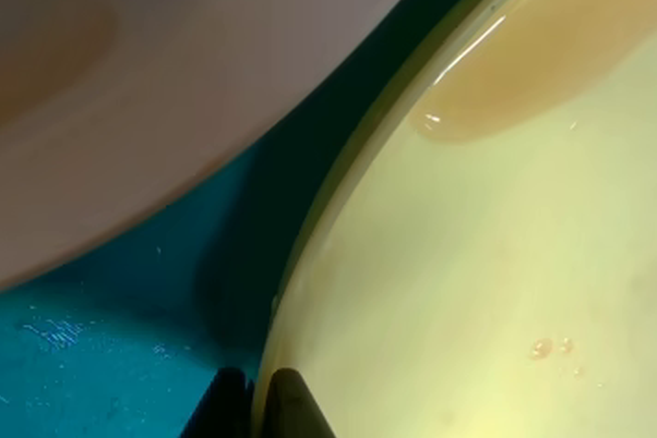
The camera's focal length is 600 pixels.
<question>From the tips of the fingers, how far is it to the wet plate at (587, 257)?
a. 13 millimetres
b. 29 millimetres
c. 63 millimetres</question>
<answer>c</answer>
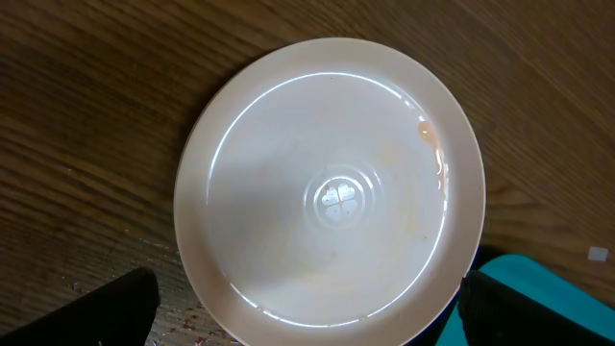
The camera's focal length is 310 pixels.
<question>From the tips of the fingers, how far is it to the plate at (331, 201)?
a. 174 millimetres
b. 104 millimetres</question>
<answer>b</answer>
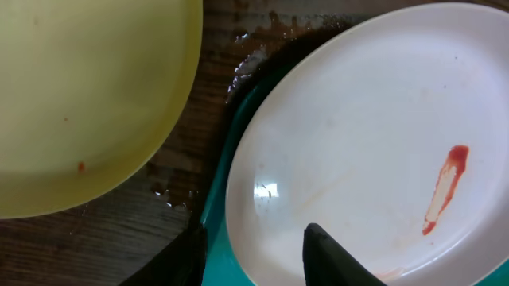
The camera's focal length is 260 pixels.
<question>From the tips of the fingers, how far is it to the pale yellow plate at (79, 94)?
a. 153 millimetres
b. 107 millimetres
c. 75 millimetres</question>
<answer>b</answer>
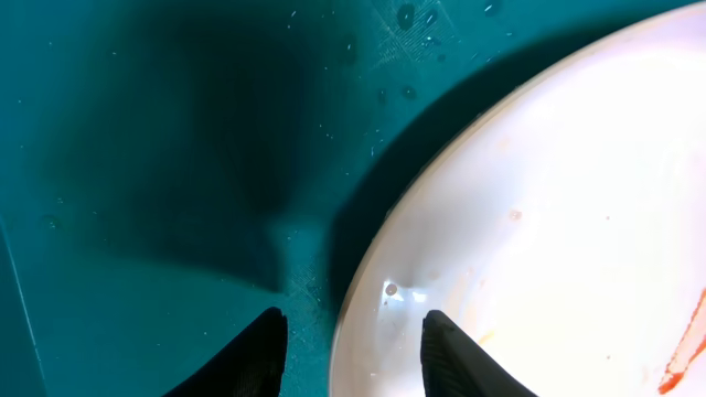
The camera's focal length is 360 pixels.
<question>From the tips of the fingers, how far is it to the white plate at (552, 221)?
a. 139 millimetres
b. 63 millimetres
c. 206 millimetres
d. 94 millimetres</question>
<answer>b</answer>
